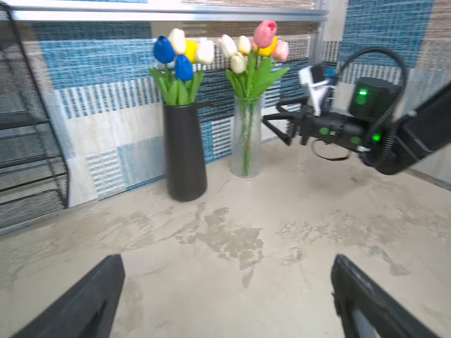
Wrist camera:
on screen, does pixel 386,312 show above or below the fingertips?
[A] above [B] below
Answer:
B
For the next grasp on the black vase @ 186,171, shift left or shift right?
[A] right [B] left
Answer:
B
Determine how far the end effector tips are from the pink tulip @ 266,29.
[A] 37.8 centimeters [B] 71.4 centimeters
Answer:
A
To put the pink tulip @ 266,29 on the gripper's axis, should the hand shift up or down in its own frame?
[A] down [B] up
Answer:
B
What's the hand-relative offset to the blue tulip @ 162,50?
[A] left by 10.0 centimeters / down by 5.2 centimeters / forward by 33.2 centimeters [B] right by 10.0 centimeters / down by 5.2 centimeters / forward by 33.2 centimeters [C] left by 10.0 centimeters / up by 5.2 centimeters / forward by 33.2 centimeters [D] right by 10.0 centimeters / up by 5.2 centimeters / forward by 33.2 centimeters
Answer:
C
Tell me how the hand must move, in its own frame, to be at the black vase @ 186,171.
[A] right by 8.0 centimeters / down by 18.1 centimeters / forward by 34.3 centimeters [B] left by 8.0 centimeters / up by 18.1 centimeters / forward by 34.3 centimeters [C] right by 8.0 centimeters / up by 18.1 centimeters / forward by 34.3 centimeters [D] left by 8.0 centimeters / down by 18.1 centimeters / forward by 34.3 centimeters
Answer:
D
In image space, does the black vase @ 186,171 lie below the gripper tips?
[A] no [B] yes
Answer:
A
